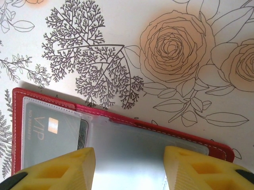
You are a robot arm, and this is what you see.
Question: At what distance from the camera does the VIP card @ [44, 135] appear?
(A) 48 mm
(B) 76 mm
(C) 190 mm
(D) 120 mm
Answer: D

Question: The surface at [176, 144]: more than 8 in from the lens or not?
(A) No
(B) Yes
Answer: A

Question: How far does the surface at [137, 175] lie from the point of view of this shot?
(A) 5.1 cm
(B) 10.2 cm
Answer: B

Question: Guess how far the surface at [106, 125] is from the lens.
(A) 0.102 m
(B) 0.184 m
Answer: A

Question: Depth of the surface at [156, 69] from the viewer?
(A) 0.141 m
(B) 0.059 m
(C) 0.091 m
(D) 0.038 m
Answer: C

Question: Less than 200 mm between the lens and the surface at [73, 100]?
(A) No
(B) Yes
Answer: B

